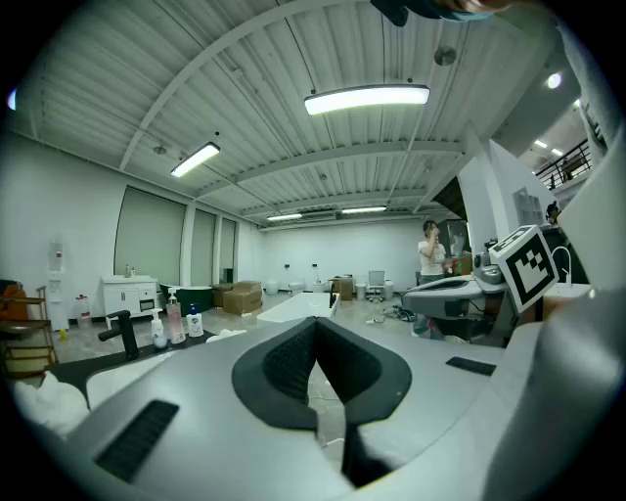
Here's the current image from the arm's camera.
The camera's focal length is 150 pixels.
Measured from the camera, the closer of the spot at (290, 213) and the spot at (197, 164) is the spot at (197, 164).
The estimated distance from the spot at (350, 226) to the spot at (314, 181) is 8.3ft.
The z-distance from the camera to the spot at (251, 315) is 9.6ft.
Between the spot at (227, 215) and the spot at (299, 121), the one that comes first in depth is the spot at (299, 121).
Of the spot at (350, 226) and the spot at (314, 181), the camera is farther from the spot at (350, 226).
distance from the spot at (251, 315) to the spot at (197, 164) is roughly 9.9ft
